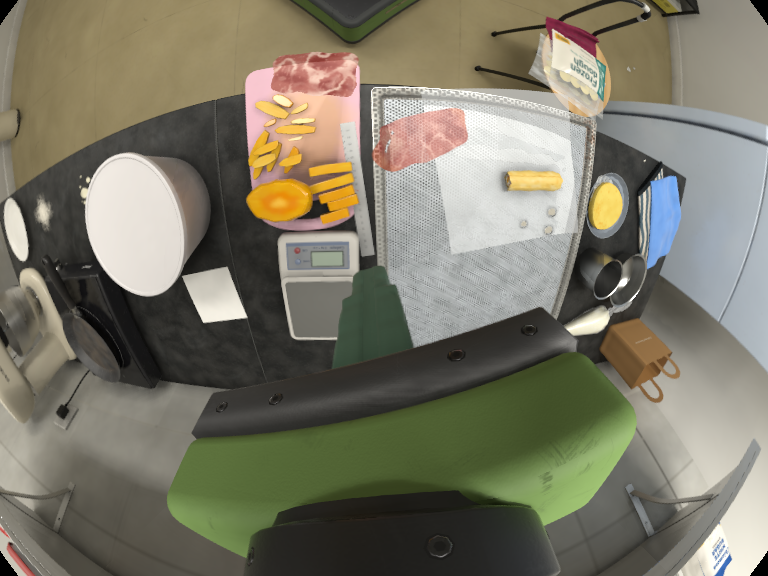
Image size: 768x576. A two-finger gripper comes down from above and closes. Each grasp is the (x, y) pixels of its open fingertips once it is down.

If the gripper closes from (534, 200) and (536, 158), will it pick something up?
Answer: Yes

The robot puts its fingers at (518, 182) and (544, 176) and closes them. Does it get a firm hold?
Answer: No

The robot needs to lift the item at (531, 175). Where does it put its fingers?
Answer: [[531, 194], [532, 163]]

